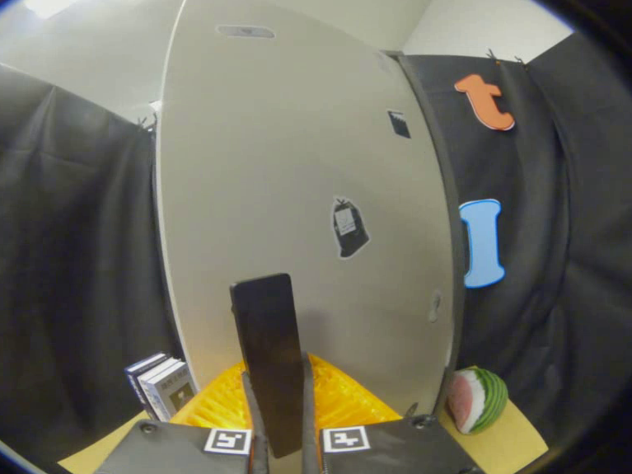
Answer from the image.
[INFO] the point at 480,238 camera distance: 69 centimeters
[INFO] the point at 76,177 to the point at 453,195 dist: 92 centimeters
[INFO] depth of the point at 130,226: 77 centimeters
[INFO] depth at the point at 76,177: 55 centimeters
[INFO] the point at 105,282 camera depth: 64 centimeters
